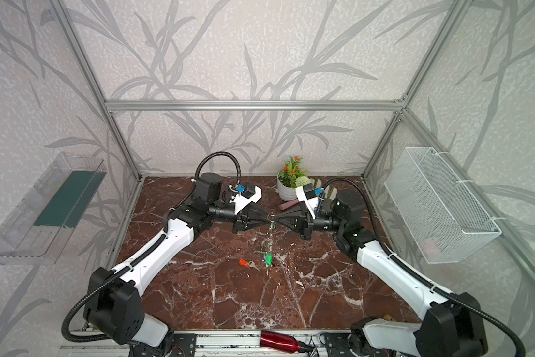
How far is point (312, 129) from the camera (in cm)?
109.2
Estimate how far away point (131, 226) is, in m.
1.046
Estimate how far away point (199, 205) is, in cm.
62.4
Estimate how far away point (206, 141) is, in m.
1.131
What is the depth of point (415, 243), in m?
0.776
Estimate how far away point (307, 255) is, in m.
0.960
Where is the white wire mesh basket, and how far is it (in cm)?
(446, 222), 64.7 cm
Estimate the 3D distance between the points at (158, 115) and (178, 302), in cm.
75.2
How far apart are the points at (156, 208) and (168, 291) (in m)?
0.398
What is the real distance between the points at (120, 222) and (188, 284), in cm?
48.4
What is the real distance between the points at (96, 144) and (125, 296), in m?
0.766
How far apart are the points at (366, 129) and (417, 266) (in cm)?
60.9
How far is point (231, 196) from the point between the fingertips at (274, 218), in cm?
15.1
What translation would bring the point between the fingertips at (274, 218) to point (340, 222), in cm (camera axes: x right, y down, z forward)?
17.0, 0.8, -4.5
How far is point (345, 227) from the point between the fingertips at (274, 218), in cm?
18.7
